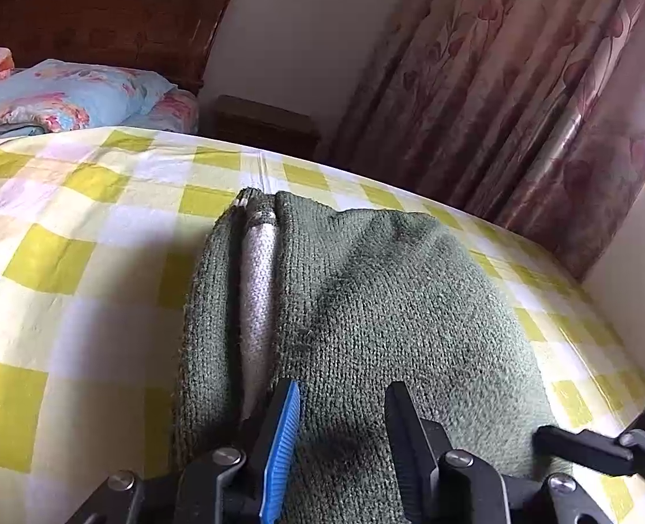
1. which is deeper the spot at column 401, row 67 or the spot at column 490, row 153
A) the spot at column 490, row 153
B) the spot at column 401, row 67
B)
2. What's the depth to the spot at column 106, row 271?
A) 416 millimetres
B) 202 millimetres
B)
3. So how far away from us is the spot at column 189, row 395 in this picture?
A) 112 millimetres
B) 171 millimetres
A)
4. Q: distance between the spot at column 593, row 339 and the spot at column 401, row 67?
A) 2089 millimetres
B) 1240 millimetres
B)
5. Is the spot at column 493, row 351 less than 110 millimetres away from where the picture was taken?
A) Yes
B) No
B)
6. Find how much deeper the spot at column 548, row 105 is than the spot at column 593, row 339 in this image.
A) 109 millimetres
B) 74 millimetres
C) 162 millimetres
C)
7. So how far is the spot at column 490, row 153 from the spot at column 106, row 271?
A) 470 millimetres
B) 820 millimetres
B)
